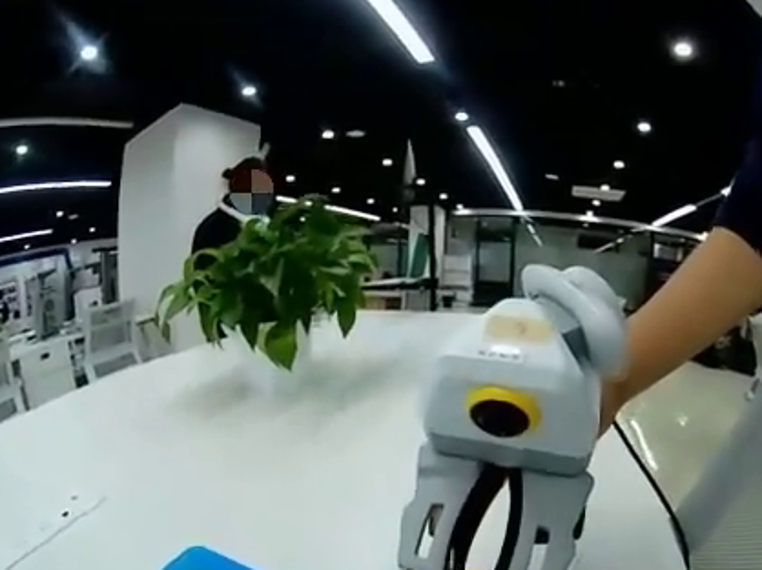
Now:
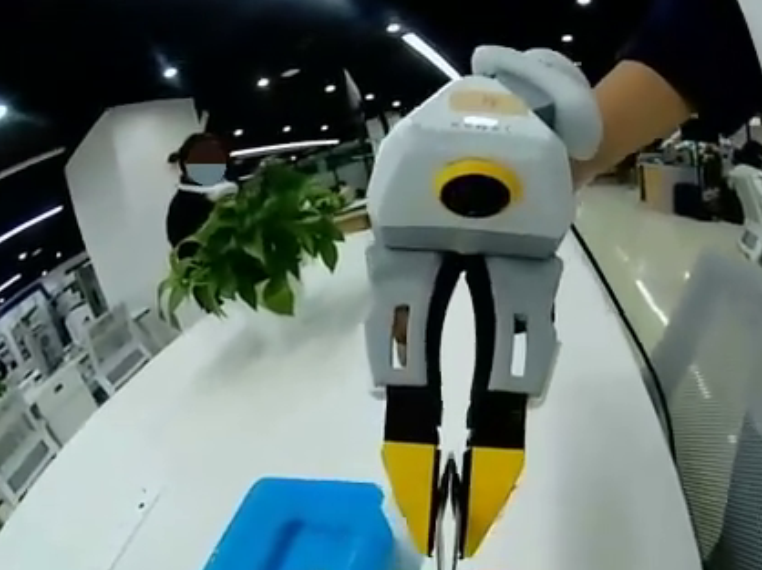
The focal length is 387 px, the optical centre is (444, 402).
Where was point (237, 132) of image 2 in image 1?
[290, 177]
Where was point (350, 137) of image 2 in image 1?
[392, 219]
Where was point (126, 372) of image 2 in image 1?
[112, 369]
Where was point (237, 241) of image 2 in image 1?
[256, 268]
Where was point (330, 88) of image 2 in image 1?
[387, 162]
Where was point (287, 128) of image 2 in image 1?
[336, 189]
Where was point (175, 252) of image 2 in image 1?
[192, 260]
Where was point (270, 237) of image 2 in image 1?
[291, 278]
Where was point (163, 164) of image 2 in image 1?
[215, 177]
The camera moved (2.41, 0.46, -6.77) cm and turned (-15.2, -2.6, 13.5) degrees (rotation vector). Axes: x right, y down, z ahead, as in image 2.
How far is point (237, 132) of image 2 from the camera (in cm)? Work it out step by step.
In image 1: (290, 177)
Lens distortion: too large to triangulate
Depth by eye ≈ 333.8 cm
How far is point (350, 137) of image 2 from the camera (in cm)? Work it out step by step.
In image 1: (392, 219)
Lens distortion: too large to triangulate
Depth by eye ≈ 433.9 cm
